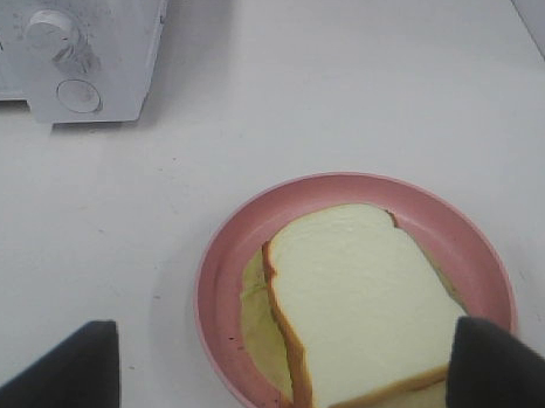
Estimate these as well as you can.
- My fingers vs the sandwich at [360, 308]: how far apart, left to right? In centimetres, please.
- From here, 5.1 centimetres to the right.
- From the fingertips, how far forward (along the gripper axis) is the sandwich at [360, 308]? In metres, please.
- 0.206 metres more.
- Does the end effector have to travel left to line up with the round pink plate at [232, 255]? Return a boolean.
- True
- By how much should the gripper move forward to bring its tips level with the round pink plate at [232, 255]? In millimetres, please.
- 285 millimetres more.
